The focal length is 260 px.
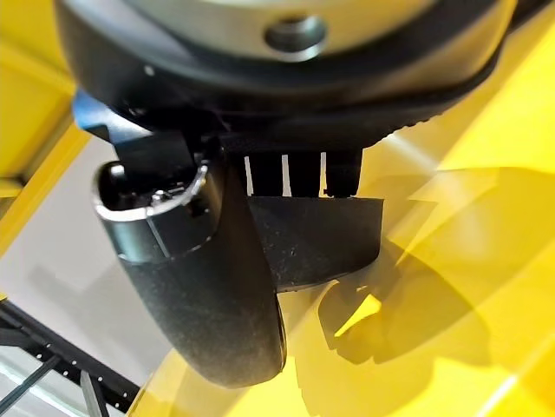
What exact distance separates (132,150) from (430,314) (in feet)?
0.37

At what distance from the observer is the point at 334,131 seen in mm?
65

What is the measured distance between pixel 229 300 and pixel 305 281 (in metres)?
0.05

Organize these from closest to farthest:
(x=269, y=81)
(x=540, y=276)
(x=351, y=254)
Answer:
(x=269, y=81)
(x=540, y=276)
(x=351, y=254)

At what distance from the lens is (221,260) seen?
0.07m

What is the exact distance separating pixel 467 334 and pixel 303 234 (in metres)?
0.06

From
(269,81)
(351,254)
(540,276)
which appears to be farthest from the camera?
(351,254)

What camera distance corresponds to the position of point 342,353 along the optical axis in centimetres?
12.1

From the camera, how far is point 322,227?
0.11 meters

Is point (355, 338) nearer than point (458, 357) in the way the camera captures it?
No

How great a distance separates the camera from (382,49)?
0.156 feet

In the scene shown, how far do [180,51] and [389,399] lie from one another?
11.8cm

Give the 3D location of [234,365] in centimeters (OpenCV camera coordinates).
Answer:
(-1.3, 4.6, 8.2)

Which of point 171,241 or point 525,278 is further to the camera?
point 525,278

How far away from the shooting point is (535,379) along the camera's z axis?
0.07m

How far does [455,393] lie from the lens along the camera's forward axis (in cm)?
7.7

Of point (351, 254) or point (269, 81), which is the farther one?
point (351, 254)

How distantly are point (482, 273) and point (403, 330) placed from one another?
3.6cm

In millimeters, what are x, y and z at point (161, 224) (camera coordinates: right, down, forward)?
(-25, 1, 57)

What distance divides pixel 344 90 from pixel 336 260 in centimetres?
7.8

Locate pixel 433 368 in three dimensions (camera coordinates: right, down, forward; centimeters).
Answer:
(5.2, 5.0, 8.7)

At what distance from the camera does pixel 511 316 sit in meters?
0.08

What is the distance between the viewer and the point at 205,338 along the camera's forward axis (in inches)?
2.91
